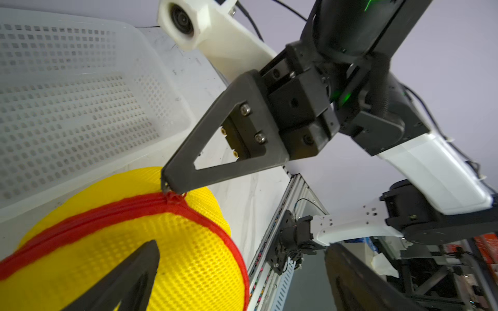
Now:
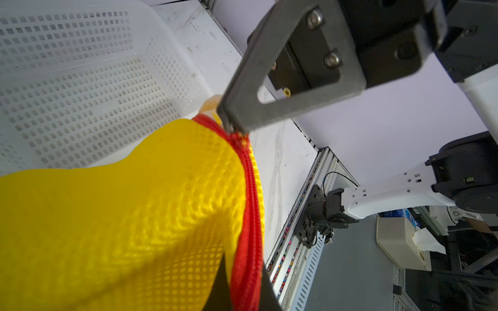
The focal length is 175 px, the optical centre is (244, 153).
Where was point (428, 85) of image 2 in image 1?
hidden
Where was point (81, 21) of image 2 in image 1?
[63, 34]
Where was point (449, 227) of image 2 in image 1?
[401, 251]
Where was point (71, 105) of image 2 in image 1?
[37, 117]
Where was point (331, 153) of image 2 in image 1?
[302, 180]
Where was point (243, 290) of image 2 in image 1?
on the gripper
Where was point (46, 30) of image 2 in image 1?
[22, 39]
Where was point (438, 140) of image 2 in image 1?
[389, 174]
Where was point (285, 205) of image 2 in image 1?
[258, 231]
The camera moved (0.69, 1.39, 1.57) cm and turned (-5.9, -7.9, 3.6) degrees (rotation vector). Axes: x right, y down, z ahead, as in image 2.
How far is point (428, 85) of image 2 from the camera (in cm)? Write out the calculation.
In image 1: hidden, so can't triangulate
Estimated depth ≈ 46.9 cm
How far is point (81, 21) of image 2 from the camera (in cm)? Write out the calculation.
In image 1: (63, 34)
Lens distortion: small, but non-square pixels can throw off triangulation
Estimated depth ≈ 32.2 cm
